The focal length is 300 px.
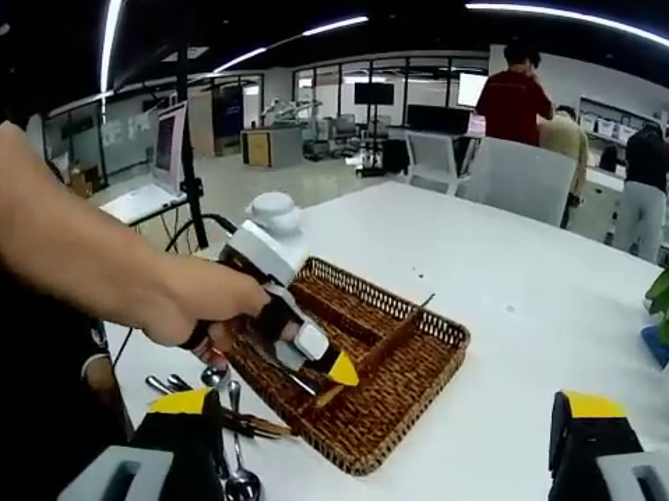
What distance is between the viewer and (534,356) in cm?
37.1

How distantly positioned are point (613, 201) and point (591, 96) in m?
2.44

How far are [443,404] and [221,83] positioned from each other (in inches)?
288.09

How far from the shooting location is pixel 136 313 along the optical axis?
18.1 centimetres

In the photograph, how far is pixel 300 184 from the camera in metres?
4.30

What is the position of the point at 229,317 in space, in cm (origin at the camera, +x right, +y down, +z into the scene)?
(-8.7, 5.3, 22.6)

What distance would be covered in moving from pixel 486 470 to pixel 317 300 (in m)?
0.36

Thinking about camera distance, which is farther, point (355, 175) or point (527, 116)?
point (355, 175)

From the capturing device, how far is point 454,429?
29.3 cm

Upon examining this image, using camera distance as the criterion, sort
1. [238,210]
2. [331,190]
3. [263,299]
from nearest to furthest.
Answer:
[263,299], [238,210], [331,190]

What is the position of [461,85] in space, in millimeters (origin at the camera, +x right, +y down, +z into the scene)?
(1215, -1710, 2459)

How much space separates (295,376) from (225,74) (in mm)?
7274

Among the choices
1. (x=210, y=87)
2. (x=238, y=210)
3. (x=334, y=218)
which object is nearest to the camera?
(x=334, y=218)

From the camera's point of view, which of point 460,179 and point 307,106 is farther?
point 307,106

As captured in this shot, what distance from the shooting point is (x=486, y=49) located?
388.2 centimetres

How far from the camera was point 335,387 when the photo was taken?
328 millimetres

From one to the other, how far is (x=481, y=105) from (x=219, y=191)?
3.80 m

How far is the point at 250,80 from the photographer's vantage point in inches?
236.76

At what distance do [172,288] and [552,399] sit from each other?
18.64 inches

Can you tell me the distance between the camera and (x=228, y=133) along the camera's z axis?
6169 millimetres

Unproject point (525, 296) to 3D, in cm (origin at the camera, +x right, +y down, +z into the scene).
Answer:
(39.2, 9.4, 51.1)

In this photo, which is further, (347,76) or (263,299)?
(347,76)

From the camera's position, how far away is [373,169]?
463.9cm
